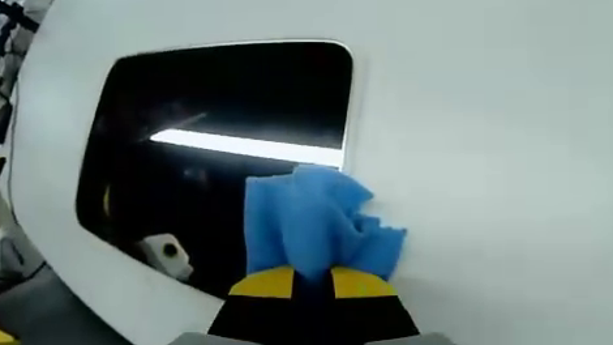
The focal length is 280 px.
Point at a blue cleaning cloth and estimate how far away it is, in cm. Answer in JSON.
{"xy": [304, 222], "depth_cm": 10.8}
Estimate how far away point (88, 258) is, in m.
0.179
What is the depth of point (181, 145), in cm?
16.7
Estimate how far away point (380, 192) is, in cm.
13.4
